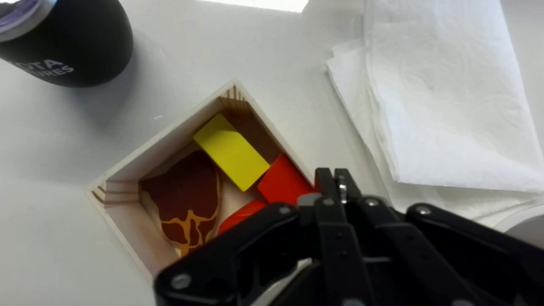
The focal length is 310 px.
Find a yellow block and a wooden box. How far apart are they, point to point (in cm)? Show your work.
Yellow block: at (218, 137), depth ≈ 24.5 cm
Wooden box: at (114, 194), depth ≈ 22.6 cm
Gap in the image plane ≈ 8.3 cm
Depth gap = 24.5 - 22.6 = 1.9 cm
Total distance = √(gap in the image plane² + depth gap²) = √(8.3² + 1.9²) = 8.5 cm
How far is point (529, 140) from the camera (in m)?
0.260
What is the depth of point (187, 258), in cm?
9.5
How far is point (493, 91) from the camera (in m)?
0.263
